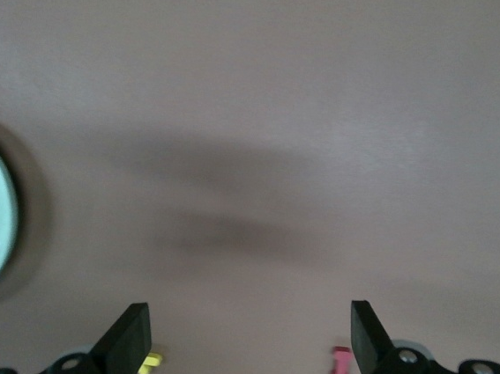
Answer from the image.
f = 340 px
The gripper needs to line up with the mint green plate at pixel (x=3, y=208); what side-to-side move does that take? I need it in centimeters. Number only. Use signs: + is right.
-23.9
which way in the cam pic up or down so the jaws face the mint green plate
up
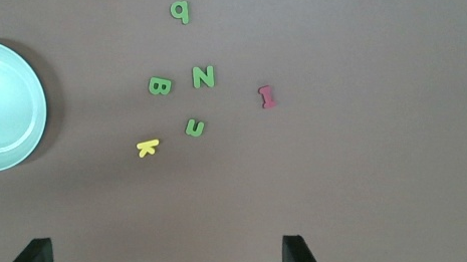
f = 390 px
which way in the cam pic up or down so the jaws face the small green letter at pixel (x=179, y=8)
up
